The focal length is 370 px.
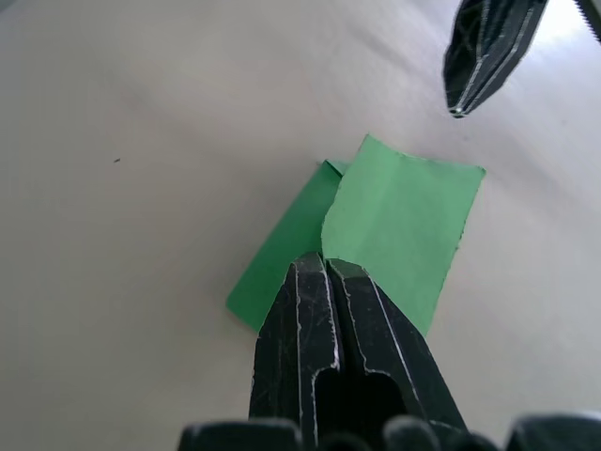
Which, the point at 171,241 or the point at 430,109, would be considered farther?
the point at 430,109

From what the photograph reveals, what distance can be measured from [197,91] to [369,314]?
0.108 metres

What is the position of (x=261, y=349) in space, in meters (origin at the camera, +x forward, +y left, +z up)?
(0.064, 0.007, -0.022)

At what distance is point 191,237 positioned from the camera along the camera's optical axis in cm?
11.4

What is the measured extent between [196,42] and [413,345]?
0.453 ft

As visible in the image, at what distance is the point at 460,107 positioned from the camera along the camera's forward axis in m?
0.140

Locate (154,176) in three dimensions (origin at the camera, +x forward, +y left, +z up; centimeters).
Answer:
(11.6, 4.6, 1.5)

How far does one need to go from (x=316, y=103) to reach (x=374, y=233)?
6.8 cm

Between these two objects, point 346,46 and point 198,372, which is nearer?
point 198,372

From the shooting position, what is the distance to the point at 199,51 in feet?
0.474

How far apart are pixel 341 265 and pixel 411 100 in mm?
150

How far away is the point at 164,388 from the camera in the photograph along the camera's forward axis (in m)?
0.094

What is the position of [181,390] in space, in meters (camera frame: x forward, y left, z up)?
(0.096, 0.031, -0.044)

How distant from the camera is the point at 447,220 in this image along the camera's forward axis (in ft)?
0.509

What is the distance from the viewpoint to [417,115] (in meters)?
0.200

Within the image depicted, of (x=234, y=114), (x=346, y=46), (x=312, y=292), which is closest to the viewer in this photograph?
(x=312, y=292)

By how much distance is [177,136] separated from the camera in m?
0.125

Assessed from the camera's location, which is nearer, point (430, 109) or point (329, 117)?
point (329, 117)

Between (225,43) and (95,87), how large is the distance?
59 millimetres

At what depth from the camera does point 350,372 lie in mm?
60

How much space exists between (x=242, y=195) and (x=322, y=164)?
39 mm

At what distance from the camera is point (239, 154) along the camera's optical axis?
0.135 metres

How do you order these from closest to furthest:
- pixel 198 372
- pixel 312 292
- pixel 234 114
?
pixel 312 292 → pixel 198 372 → pixel 234 114
